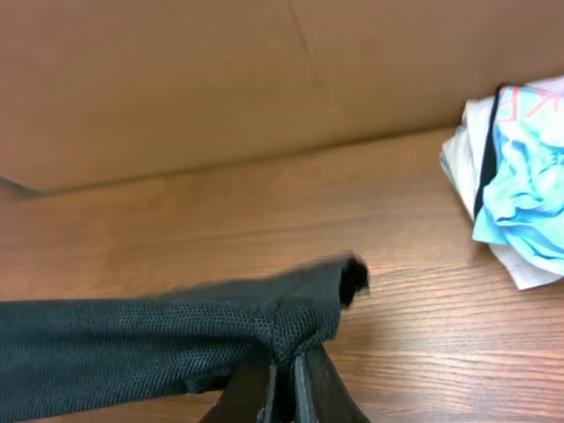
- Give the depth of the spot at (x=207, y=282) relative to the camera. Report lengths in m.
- Approximately 0.691 m.
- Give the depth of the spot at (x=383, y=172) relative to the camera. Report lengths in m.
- Approximately 0.668 m.
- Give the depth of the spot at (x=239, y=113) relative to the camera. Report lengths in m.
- Approximately 0.650 m.
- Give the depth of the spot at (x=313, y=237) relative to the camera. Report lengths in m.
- Approximately 0.657 m.
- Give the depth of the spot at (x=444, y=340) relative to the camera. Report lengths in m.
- Approximately 0.511 m.
